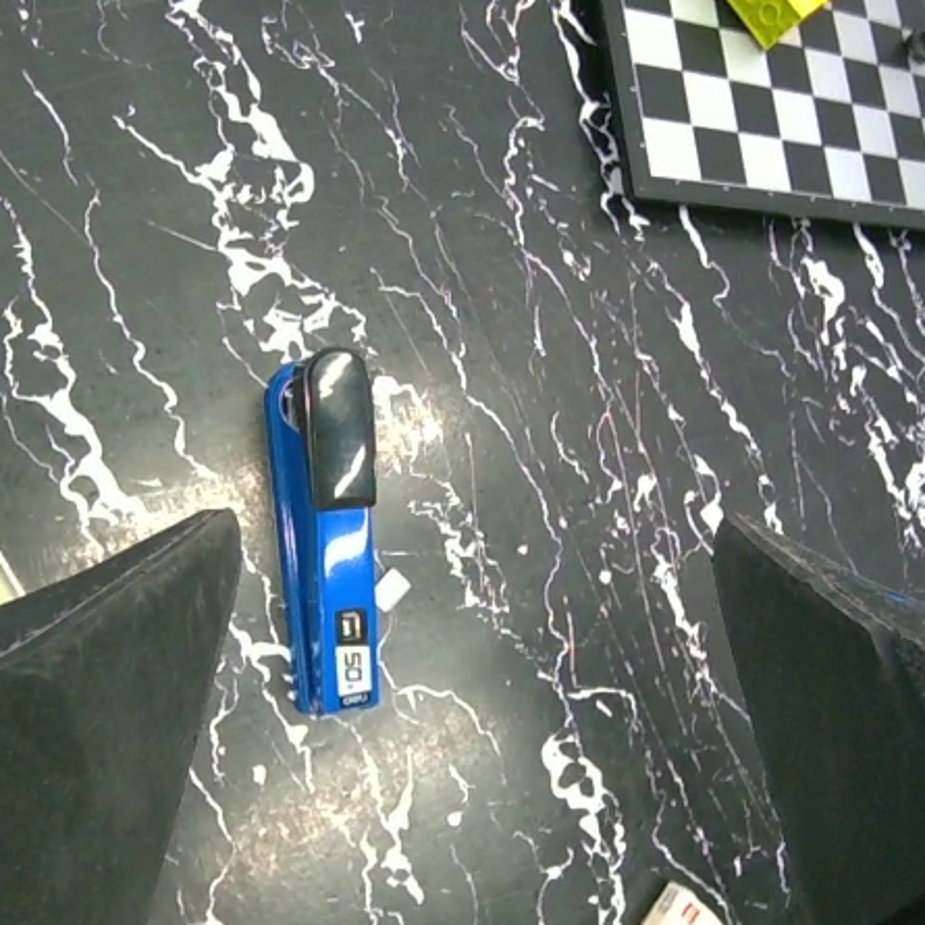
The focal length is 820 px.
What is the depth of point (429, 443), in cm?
39.4
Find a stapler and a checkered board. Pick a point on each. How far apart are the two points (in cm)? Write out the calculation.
Stapler: pixel (319, 395), depth ≈ 31.4 cm
Checkered board: pixel (822, 125), depth ≈ 52.9 cm
Difference in the image plane ≈ 34.0 cm
Depth difference = 52.9 - 31.4 = 21.5 cm
Total distance = √(difference in the image plane² + depth difference²) = √(34.0² + 21.5²) = 40.2 cm
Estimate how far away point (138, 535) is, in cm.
33.2
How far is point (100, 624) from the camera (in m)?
0.099
